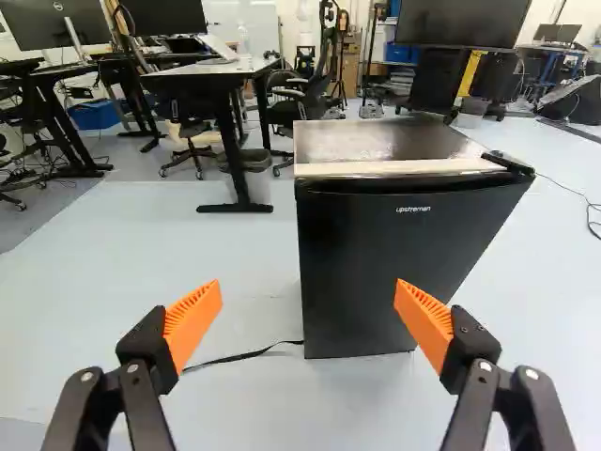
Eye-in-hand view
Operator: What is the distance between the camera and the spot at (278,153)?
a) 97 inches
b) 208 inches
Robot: a
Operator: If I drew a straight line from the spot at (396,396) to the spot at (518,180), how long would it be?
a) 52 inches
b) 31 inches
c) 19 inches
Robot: b
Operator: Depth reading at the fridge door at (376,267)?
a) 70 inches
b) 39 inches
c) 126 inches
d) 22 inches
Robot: d
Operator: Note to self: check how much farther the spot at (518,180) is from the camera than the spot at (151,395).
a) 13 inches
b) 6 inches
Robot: a
